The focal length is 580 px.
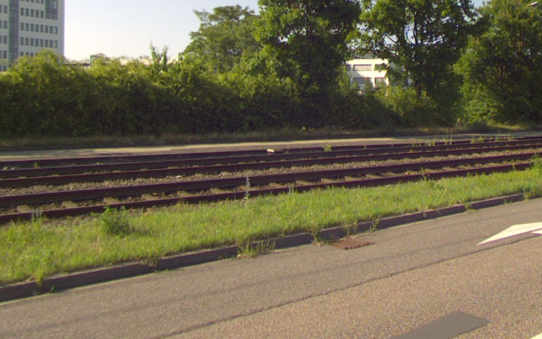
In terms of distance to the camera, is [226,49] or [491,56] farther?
[226,49]

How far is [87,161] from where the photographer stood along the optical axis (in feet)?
47.6

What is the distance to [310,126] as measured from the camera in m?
26.8

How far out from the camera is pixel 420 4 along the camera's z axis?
27.8 m

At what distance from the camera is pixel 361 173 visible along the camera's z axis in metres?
13.3

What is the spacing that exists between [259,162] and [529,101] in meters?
26.7

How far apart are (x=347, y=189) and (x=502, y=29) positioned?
97.3 feet

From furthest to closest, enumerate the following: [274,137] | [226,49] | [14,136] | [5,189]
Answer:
1. [226,49]
2. [274,137]
3. [14,136]
4. [5,189]

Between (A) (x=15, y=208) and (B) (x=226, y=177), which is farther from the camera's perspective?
(B) (x=226, y=177)

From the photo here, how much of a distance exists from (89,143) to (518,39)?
84.7 ft

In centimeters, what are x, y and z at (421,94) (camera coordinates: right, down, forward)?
(845, -401, 3173)

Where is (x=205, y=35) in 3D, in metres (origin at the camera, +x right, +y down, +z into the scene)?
(-8.49, -16.65, 73.75)

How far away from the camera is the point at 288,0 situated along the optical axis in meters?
26.1

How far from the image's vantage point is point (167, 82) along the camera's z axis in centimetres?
2341

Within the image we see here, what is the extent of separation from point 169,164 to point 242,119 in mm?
10152

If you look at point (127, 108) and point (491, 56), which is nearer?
point (127, 108)

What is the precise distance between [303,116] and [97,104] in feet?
31.3

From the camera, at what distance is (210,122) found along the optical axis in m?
23.8

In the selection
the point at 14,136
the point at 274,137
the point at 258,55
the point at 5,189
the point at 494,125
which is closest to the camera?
the point at 5,189

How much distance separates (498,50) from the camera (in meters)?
35.6

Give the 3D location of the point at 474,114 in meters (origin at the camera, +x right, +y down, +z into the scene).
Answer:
(12.72, -3.24, 35.15)

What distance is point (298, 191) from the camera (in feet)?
34.4

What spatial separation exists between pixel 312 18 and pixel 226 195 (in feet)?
56.3
